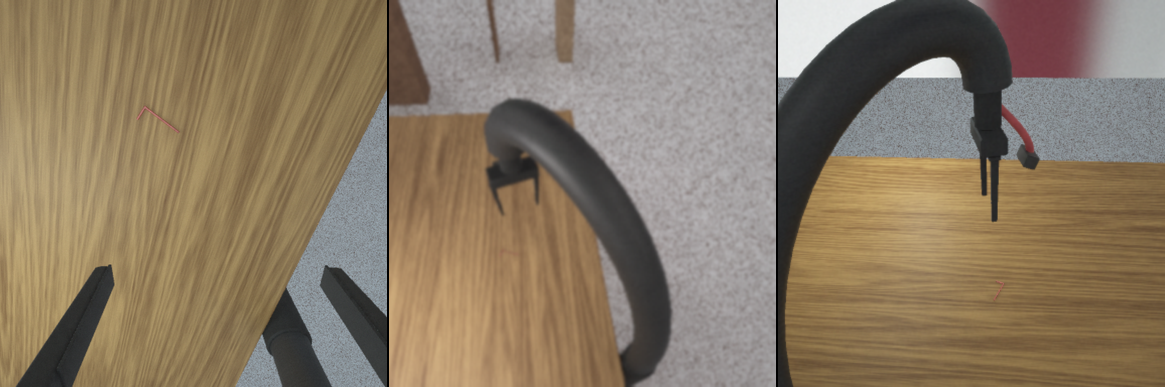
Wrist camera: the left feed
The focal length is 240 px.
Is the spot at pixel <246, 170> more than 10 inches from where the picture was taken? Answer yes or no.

yes

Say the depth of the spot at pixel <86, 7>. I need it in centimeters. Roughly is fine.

29 centimeters

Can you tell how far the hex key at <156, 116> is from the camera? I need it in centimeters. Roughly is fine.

33 centimeters

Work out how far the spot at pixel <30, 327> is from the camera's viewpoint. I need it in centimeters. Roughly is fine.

48 centimeters

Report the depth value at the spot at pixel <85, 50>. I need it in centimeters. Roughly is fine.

30 centimeters

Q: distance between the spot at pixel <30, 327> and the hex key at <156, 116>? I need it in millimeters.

478 millimeters

